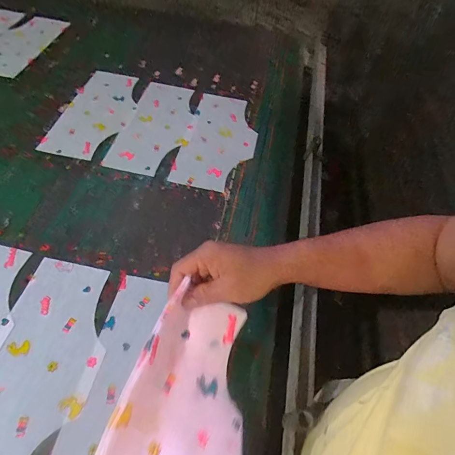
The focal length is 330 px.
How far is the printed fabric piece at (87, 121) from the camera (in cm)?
74.2
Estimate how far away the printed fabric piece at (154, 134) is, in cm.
73.2
